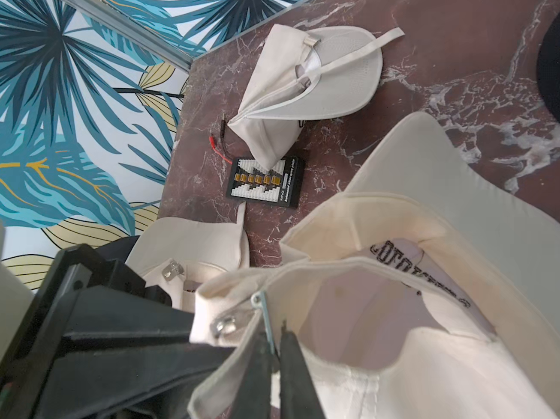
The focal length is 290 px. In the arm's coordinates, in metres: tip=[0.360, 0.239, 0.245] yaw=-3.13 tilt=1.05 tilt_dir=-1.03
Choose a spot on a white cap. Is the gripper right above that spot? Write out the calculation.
White cap: pixel (314, 72)
Where the gripper would land: (275, 346)
Gap right in the picture ≈ -0.091 m, after correcting for the viewing angle (in raw pixels, the point is right of the landing spot)
Gap up in the picture ≈ 0.283 m
Picture right, in the arm's axes = (cos(yaw), sin(yaw)) = (cos(-3.13), sin(-3.13)) = (-1.000, -0.012)
Picture up, in the arm's axes = (-sin(yaw), cos(yaw)) = (0.012, -1.000)
Move = gap right × picture right + gap up × picture up = -0.091 × (-1.000, -0.012) + 0.283 × (0.012, -1.000) = (0.094, -0.282) m
New position = tip + move = (0.360, 0.239) + (0.094, -0.282) = (0.454, -0.043) m
Distance to move = √(0.094² + (-0.282)²) = 0.297 m
Lined up (within 0.02 m)? 0.297 ≥ 0.02, so no
